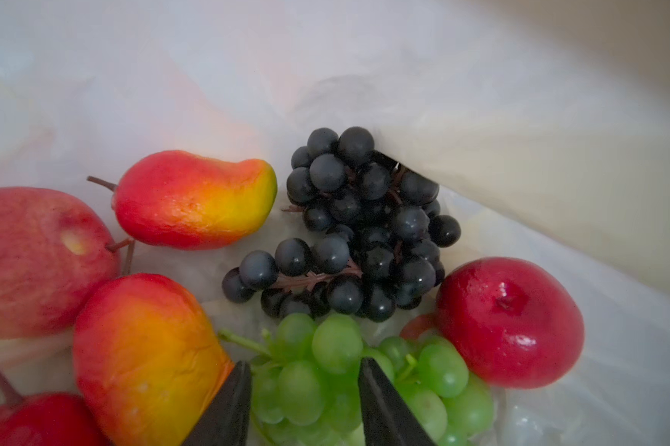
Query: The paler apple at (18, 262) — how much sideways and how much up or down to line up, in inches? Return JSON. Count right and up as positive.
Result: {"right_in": -4.2, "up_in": 1.3}
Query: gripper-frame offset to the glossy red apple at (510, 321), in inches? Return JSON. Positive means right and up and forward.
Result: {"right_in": 3.5, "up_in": 0.1, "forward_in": 0.8}
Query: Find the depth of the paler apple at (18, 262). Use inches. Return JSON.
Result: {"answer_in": 3.8}
